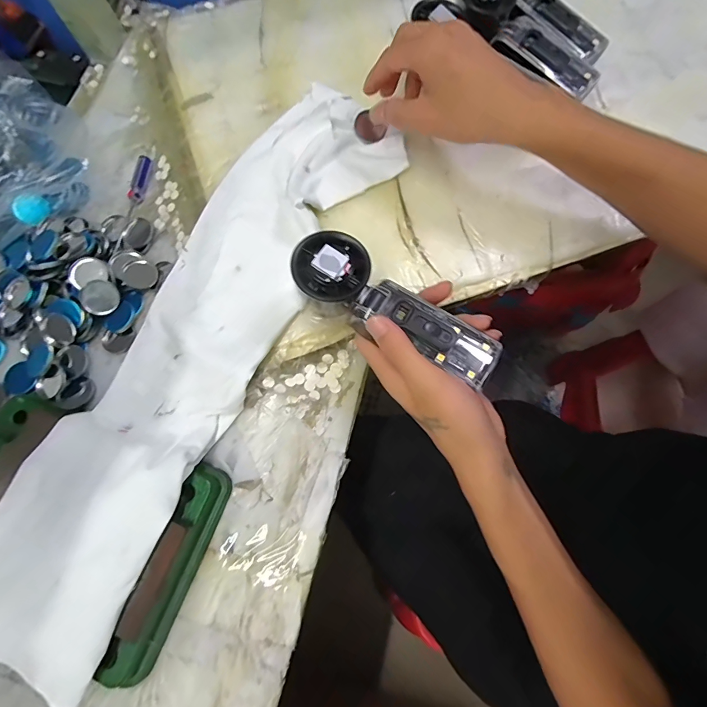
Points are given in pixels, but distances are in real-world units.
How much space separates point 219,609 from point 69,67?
753 millimetres

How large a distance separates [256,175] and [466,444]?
0.31m

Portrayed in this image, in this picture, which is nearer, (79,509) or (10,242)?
(79,509)

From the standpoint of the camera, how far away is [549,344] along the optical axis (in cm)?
111.6

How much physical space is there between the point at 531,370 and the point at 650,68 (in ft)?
2.58

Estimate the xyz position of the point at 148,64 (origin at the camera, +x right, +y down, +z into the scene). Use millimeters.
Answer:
(-231, -326, 450)

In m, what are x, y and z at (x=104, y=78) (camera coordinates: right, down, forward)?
(-0.301, -0.332, 0.481)

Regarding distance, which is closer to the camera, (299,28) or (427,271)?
(427,271)

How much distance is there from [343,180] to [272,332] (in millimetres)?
169

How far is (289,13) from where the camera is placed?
1.521 ft

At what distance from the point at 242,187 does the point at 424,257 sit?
0.610 ft

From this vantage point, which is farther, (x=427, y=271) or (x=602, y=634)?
(x=427, y=271)

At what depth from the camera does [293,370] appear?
343mm

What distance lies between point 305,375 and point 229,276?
0.11 meters

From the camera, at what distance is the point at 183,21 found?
0.46 metres

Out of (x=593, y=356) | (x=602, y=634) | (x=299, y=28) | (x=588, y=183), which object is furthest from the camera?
(x=593, y=356)

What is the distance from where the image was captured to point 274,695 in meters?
0.29

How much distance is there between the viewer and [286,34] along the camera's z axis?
44.6cm

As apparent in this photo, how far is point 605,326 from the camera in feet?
3.77

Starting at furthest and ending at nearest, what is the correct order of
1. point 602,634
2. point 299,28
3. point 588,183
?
point 299,28 > point 588,183 > point 602,634

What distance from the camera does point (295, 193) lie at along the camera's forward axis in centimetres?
34.8

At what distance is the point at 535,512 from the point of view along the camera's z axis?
0.28 metres

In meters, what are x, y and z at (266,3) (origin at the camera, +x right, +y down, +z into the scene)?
(-0.102, -0.412, 0.469)
